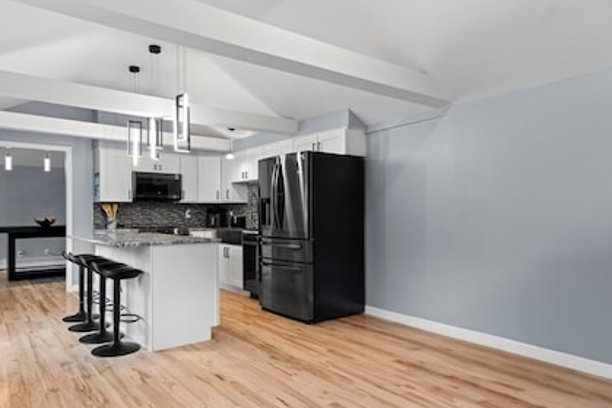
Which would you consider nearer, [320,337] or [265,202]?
[320,337]

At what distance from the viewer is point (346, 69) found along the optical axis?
3.20 metres

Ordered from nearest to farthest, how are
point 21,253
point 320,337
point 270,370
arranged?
1. point 270,370
2. point 320,337
3. point 21,253

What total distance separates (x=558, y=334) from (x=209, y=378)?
2710mm

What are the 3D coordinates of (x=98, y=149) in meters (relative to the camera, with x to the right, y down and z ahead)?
(-3.12, -0.80, 6.35)

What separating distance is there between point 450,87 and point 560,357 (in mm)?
2414

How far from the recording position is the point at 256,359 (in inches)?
137

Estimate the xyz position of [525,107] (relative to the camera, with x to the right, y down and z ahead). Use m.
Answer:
(1.80, -0.79, 3.79)

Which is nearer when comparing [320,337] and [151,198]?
[320,337]

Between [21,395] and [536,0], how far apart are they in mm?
4188

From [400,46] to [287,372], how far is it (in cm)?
276

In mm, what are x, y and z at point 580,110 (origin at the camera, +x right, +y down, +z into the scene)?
(2043, -694, 3458)

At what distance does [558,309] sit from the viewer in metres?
3.54

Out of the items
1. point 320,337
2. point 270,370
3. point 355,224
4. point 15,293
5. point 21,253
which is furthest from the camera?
point 21,253

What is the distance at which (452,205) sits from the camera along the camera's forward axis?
14.1 feet

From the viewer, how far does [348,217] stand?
16.2 ft

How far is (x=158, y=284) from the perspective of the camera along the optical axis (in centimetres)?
362

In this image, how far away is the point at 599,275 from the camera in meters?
3.34

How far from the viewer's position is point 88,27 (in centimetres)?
360

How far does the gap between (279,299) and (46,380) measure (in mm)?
2532

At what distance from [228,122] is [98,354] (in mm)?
2893

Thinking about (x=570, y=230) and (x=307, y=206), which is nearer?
(x=570, y=230)

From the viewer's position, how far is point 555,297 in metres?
3.56
